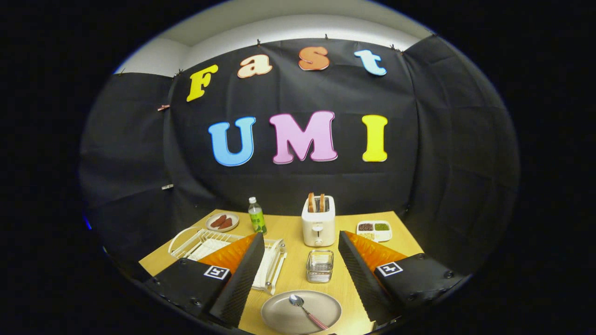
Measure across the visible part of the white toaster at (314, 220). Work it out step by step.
Actual size ≈ 11.4 cm
Endpoints: (302, 221), (334, 220)
Size in pixels = √((334 - 302)² + (221 - 220)²) = 32 px
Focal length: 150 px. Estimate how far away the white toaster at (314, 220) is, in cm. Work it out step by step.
Depth = focal length × actual size / size in pixels = 150 × 11.4 / 32 = 53.4 cm
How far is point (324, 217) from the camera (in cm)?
50.9
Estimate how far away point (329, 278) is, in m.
0.334
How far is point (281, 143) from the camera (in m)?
0.807
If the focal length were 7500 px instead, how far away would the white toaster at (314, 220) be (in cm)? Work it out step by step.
Depth = focal length × actual size / size in pixels = 7500 × 11.4 / 32 = 2671.9 cm
